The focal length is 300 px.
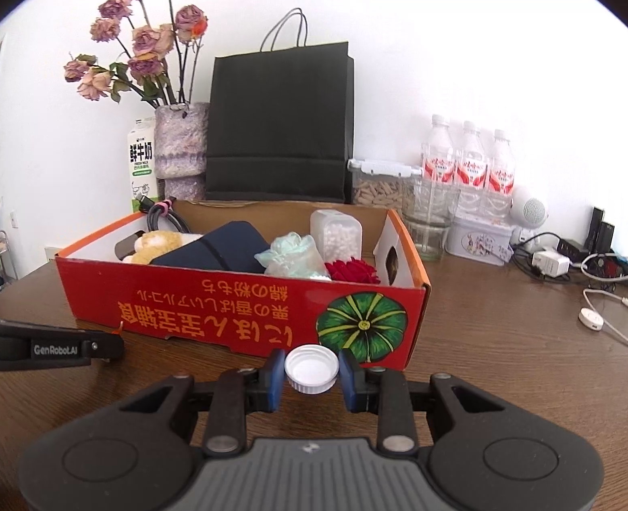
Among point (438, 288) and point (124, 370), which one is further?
point (438, 288)

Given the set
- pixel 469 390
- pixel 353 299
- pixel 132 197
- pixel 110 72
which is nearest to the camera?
pixel 469 390

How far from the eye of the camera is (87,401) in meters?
0.147

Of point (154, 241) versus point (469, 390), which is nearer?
point (469, 390)

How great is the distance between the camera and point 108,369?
0.180 meters

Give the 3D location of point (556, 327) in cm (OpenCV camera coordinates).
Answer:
(27.7, 7.4, 25.1)

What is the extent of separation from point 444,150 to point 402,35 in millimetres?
251

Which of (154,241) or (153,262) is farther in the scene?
(154,241)

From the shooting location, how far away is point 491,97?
446mm

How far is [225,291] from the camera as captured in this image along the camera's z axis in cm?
19.1

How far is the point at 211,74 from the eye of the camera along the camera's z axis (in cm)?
54.5

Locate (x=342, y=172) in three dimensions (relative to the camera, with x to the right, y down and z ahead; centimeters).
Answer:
(4.4, -13.0, 45.8)

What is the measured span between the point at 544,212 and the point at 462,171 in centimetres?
18.0

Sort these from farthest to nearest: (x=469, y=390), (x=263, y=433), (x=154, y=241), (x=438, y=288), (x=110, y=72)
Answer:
(x=110, y=72) → (x=438, y=288) → (x=154, y=241) → (x=263, y=433) → (x=469, y=390)

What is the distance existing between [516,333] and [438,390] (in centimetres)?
24.3

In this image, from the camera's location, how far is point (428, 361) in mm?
213

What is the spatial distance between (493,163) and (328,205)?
1.084 ft

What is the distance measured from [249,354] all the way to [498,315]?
0.257 meters

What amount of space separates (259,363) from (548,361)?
0.260m

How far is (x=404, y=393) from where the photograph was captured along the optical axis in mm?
76

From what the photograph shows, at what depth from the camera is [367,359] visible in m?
0.199

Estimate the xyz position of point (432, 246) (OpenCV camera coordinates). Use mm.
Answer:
(171, -15, 411)

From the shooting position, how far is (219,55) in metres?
0.527
